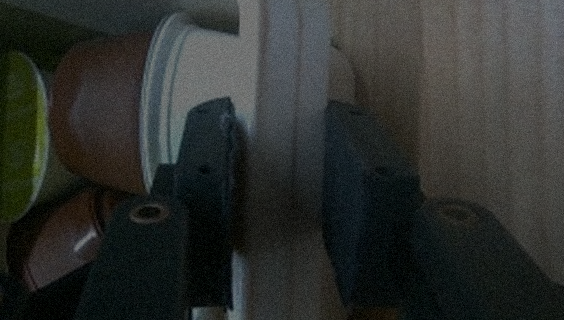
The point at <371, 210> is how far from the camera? About 0.075 m.
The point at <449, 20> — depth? About 0.129 m.
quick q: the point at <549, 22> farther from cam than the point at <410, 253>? Yes.
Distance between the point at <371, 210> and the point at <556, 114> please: About 0.057 m.
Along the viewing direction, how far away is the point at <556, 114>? About 0.106 m.
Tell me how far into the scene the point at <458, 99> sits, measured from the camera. About 0.127 m.
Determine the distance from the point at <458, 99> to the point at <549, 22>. About 0.027 m.
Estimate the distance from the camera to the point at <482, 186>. About 0.120 m.
